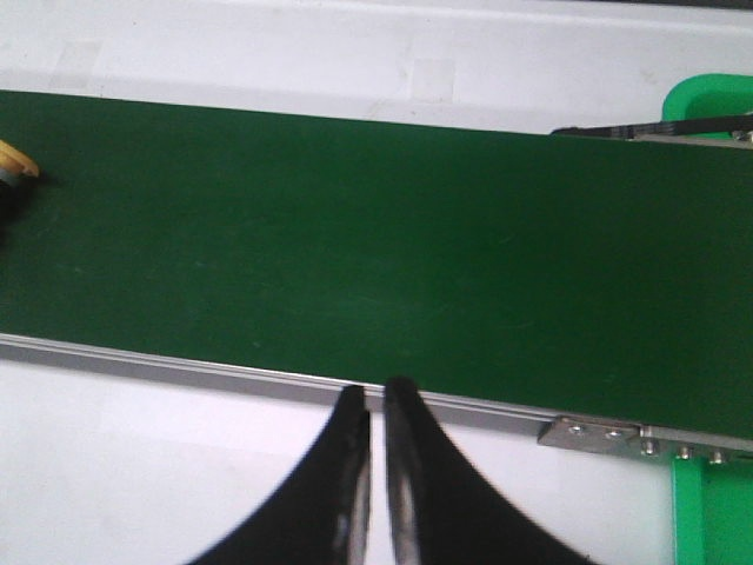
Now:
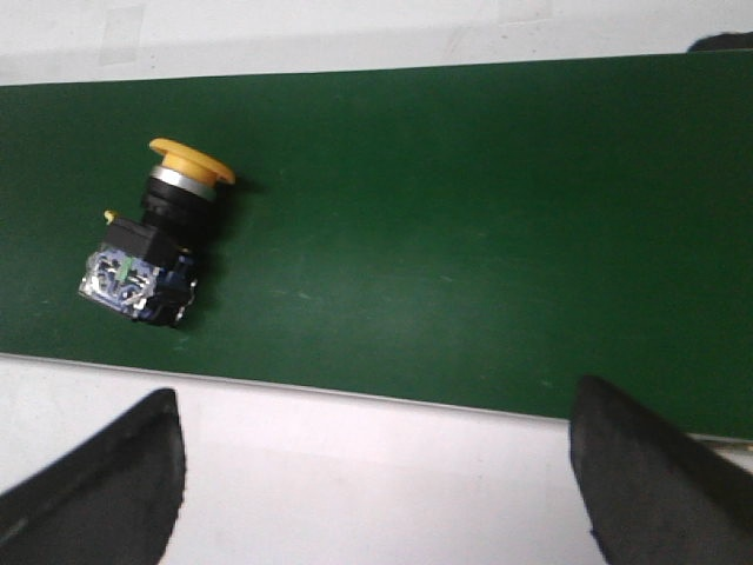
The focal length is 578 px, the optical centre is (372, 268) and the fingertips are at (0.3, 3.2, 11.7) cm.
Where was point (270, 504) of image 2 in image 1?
[161, 490]
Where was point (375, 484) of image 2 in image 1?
[265, 472]
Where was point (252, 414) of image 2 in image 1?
[153, 408]
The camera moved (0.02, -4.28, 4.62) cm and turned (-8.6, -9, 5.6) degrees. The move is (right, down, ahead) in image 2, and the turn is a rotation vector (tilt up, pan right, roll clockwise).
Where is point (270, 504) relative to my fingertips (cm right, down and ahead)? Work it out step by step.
Match in image 1: (161, 490)
Lens distortion: small
Without the rotation = (161, 490) rotated by (8.6, 9, -5.6) degrees = (282, 402)
Disparity in y = 402 - 504 = -102 px
Pixels from centre = 402 - 268 = 134 px
Depth = (focal length * move down - pixels from centre * move ahead) / disparity = (578 * (-4.28) - 134 * 4.62) / (-102) = (-2473.84 - 619.08) / (-102) = -3092.92 / (-102) = 30.3 cm
Right of the camera: about -5.3 cm
Down from the camera: about 12.2 cm
From the fingertips = (right, down, depth) - fingertips = (-5.3, 12.2, 30.3) - (0.3, 3.2, 11.7) = (-5.6, 9.0, 18.6) cm
Would the fingertips close on that exact spot? no
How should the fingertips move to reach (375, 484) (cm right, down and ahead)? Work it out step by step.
Match in image 1: (265, 472)
Lens distortion: small
Without the rotation = (265, 472) rotated by (8.6, 9, -5.6) degrees = (375, 381)
Disparity in y = 381 - 484 = -103 px
Pixels from centre = 381 - 268 = 113 px
Depth = (focal length * move down - pixels from centre * move ahead) / disparity = (578 * (-4.28) - 113 * 4.62) / (-103) = (-2473.84 - 522.06) / (-103) = -2995.9 / (-103) = 29.1 cm
Right of the camera = (x - centre x) * depth / focal length = (375 - 372) * 29.1 / 578 = 0.2 cm
Down from the camera = (y - centre y) * depth / focal length = (484 - 268) * 29.1 / 578 = 10.9 cm
From the fingertips = (right, down, depth) - fingertips = (0.2, 10.9, 29.1) - (0.3, 3.2, 11.7) = (-0.1, 7.7, 17.4) cm
Would the fingertips close on that exact spot? no
